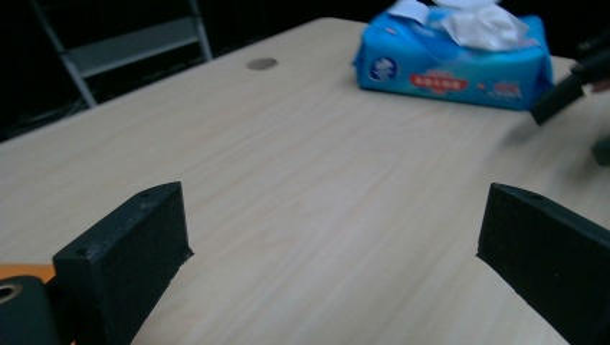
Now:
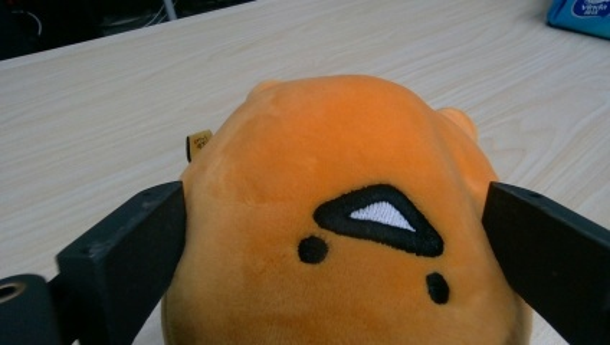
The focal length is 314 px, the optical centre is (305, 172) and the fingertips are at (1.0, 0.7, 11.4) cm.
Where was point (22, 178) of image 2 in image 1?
out of view
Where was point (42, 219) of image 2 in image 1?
out of view
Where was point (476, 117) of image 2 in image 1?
[259, 207]
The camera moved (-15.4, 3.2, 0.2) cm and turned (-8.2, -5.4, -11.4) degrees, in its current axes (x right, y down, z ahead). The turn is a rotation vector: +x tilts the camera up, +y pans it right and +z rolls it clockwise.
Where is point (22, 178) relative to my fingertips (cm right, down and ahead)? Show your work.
Same point in image 1: out of view, so can't triangulate
Estimated depth ≈ 21.2 cm
Right of the camera ≈ -19.4 cm
Down from the camera ≈ 0.4 cm
From the fingertips = (right, down, depth) − fingertips = (-19.4, 0.4, 21.2) − (1.0, 0.7, 11.4) = (-20.4, -0.3, 9.8) cm
Between the fingers? no
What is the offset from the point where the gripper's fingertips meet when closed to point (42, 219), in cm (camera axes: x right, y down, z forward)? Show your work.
Same point in image 1: out of view, so can't triangulate
Estimated depth ≈ 19.0 cm
Right of the camera ≈ -16.1 cm
Down from the camera ≈ 2.9 cm
From the fingertips = (right, down, depth) − fingertips = (-16.1, 2.9, 19.0) − (1.0, 0.7, 11.4) = (-17.1, 2.2, 7.6) cm
Between the fingers? no
